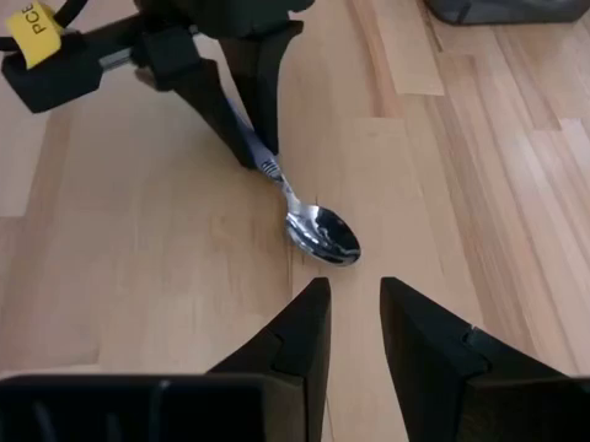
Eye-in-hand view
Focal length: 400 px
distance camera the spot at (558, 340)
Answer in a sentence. The camera is 8.8 inches from the spot at (558, 340).
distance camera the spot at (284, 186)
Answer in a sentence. The camera is 9.3 inches from the spot at (284, 186).
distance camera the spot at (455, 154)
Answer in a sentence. The camera is 11.0 inches from the spot at (455, 154).
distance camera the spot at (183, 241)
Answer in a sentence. The camera is 8.8 inches from the spot at (183, 241).
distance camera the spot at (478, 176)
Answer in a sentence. The camera is 10.7 inches from the spot at (478, 176).
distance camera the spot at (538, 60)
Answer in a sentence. The camera is 13.6 inches from the spot at (538, 60).
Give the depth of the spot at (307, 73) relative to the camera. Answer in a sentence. I'd say 11.7 inches.
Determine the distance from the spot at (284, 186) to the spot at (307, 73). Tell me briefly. Estimated: 4.3 inches.
